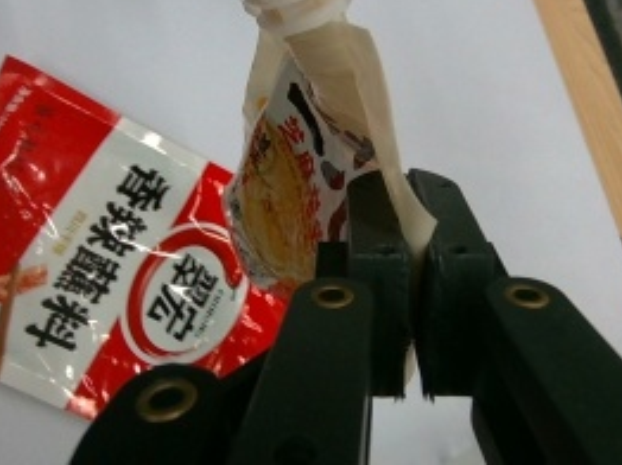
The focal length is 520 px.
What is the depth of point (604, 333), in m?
0.404
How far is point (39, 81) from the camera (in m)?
0.295
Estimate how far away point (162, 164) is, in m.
0.314
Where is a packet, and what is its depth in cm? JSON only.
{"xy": [74, 285], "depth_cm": 27.9}
